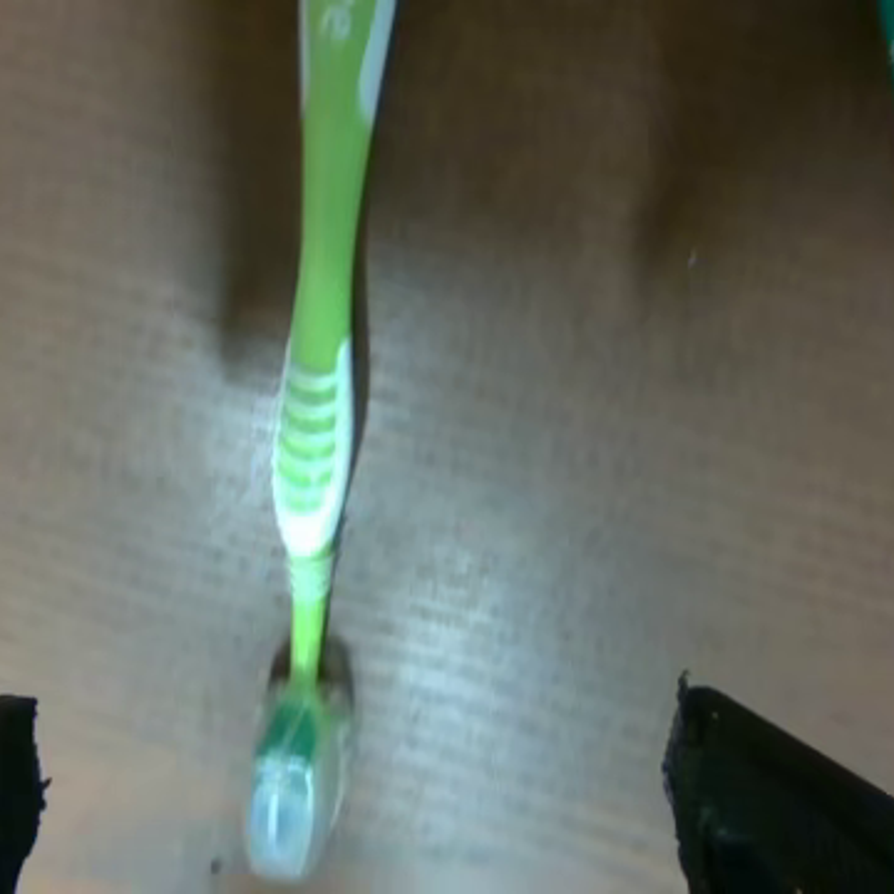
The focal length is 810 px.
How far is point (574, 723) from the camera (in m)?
0.164
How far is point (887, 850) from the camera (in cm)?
6.1
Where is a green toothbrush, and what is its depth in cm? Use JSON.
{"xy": [306, 798], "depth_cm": 16.1}
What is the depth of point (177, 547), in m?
0.158
